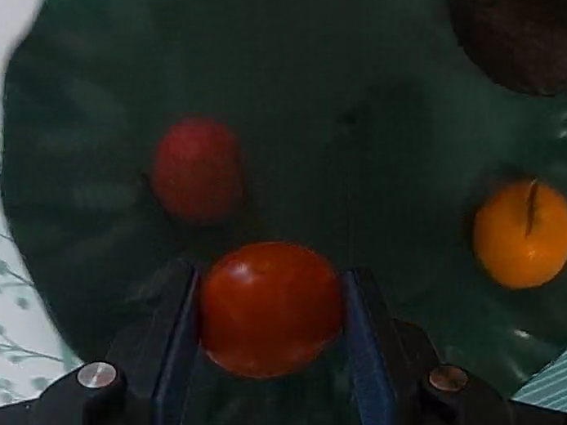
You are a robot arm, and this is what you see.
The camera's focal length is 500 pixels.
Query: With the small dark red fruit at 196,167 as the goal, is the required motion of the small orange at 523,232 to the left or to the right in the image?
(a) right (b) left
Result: b
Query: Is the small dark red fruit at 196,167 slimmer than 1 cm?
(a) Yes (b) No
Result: b
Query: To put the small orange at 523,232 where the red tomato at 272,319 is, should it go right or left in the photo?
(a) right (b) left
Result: b
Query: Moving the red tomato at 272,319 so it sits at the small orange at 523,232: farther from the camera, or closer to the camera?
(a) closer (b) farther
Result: b
